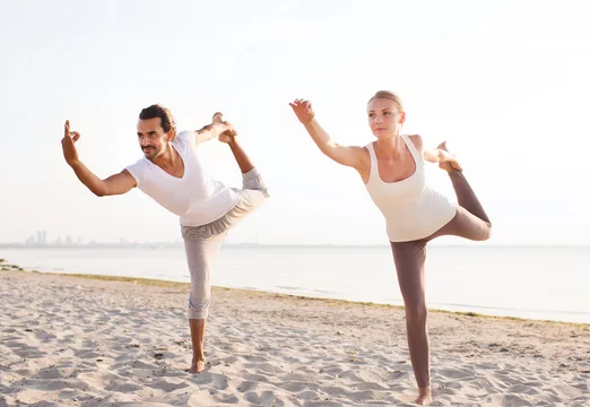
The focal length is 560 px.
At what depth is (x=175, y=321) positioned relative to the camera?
8.77m

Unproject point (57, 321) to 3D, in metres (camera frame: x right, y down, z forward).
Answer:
(-3.23, 1.60, 7.74)

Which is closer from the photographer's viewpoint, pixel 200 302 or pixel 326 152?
pixel 326 152

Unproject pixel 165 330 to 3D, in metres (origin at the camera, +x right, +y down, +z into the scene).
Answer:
(-1.73, 1.70, 7.58)

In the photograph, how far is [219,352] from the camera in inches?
241

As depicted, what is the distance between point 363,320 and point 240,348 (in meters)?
5.02

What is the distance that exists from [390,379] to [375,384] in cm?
39

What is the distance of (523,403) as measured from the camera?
14.8 ft

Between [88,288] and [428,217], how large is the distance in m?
14.3

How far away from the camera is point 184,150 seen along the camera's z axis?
481 cm

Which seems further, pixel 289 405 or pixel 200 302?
pixel 200 302

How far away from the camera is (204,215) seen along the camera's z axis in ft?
16.2

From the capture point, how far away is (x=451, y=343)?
8277mm

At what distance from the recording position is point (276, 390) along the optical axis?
14.3ft

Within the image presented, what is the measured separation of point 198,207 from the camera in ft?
15.9

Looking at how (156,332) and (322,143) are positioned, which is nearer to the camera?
(322,143)

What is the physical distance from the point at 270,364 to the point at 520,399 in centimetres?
226

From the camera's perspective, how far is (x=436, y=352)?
731 centimetres

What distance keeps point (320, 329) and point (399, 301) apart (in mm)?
8478

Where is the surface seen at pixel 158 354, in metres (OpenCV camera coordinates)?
(-1.37, 1.52, 5.74)

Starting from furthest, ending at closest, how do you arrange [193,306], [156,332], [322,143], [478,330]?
[478,330]
[156,332]
[193,306]
[322,143]

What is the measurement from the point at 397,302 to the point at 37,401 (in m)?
14.0

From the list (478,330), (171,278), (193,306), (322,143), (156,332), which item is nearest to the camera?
(322,143)
